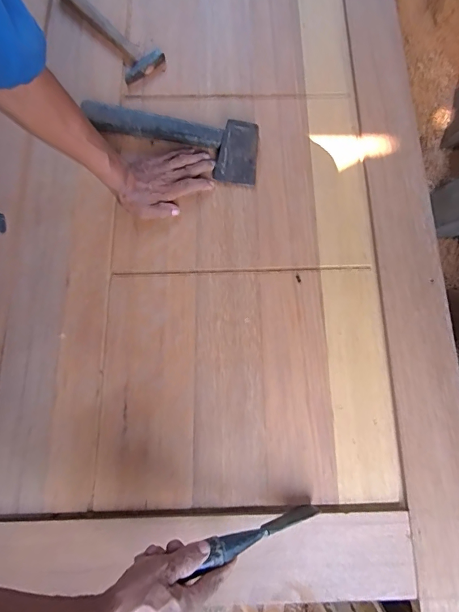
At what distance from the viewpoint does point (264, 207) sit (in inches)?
26.21

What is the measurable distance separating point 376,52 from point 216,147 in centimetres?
38.0

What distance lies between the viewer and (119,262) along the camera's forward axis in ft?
2.147

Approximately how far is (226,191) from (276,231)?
0.376 ft

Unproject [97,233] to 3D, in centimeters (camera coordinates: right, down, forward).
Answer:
(-22.5, -12.6, 67.1)

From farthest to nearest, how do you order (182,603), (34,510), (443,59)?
(443,59), (34,510), (182,603)

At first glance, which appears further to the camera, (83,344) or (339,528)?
(83,344)

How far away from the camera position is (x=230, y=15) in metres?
0.764

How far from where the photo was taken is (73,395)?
1.994 feet

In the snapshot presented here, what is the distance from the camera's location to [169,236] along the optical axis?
26.25 inches

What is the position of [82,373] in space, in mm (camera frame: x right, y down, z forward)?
(-226, 103, 619)

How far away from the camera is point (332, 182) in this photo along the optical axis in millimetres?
676

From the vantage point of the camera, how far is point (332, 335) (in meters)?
0.607

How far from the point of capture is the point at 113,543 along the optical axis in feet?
1.800

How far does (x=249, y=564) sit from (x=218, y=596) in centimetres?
5.3

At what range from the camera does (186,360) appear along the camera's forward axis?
2.012 feet

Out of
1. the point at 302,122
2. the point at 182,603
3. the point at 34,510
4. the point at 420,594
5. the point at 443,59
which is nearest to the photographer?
the point at 182,603

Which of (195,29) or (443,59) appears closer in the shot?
(195,29)

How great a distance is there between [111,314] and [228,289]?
0.194 meters

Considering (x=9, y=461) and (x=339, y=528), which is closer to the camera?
(x=339, y=528)

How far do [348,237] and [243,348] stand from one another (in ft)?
0.860

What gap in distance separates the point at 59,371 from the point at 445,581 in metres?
0.618

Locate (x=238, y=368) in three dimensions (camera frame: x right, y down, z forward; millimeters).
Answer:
(15, 96, 606)
